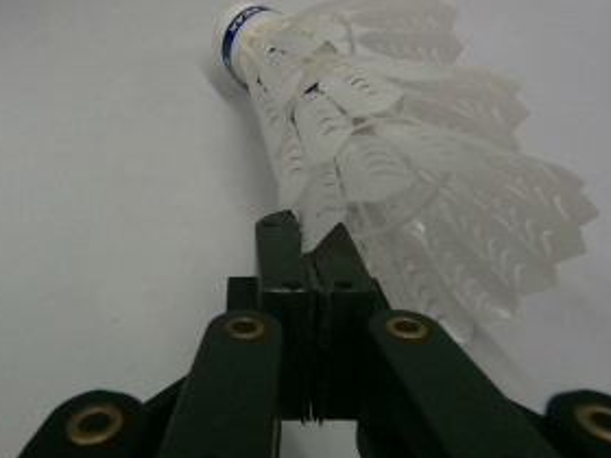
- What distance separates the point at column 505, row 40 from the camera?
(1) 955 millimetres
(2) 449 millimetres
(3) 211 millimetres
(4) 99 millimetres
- 3
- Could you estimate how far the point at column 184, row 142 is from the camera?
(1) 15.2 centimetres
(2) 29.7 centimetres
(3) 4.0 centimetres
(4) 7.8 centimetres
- 1
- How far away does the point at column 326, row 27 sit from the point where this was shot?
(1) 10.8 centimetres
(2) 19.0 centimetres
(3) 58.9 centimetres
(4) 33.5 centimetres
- 1
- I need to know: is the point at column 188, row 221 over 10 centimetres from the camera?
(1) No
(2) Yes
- 2
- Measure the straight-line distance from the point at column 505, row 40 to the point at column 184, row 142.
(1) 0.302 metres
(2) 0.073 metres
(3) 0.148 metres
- 3
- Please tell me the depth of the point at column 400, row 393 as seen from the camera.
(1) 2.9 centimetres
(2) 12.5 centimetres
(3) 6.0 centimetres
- 3
